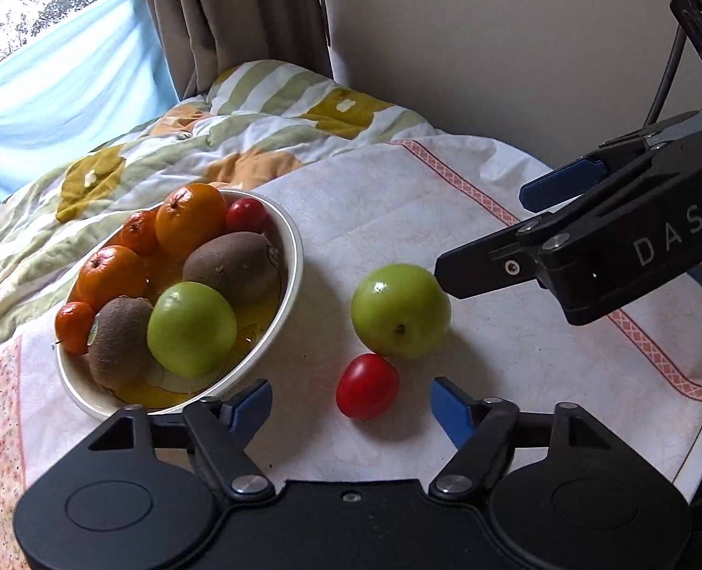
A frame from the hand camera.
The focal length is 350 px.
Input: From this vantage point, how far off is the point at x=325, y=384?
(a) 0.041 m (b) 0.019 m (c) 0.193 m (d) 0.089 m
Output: c
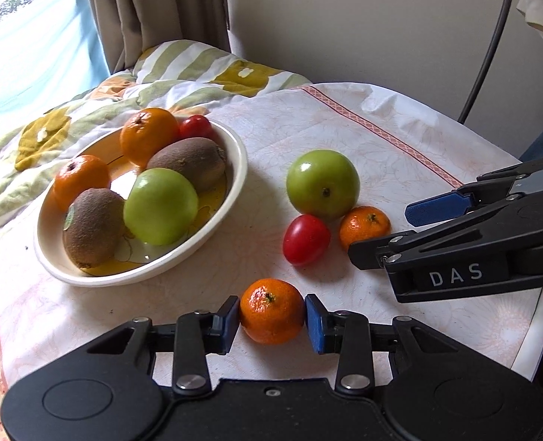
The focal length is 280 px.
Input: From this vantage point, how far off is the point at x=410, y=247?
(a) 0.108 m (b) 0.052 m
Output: a
